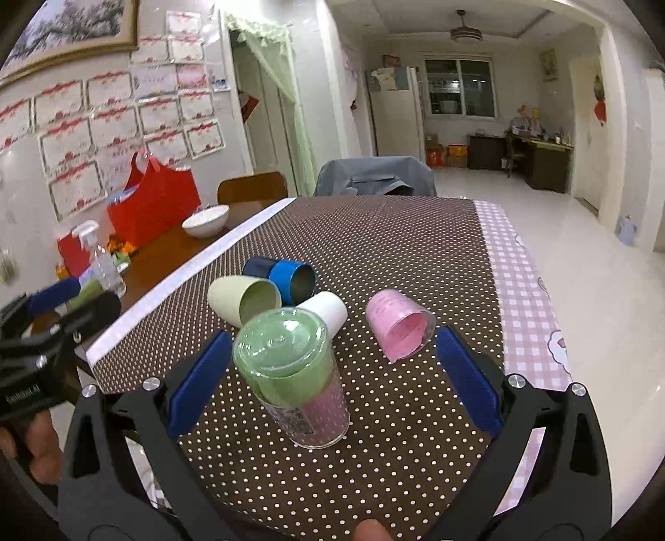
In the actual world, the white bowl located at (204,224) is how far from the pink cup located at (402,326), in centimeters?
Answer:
About 64.9 centimeters apart.
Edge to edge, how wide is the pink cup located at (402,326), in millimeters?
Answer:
59 millimeters or so.
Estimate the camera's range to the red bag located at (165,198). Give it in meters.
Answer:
0.872 meters.
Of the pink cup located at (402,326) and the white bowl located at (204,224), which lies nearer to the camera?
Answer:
That would be the pink cup.
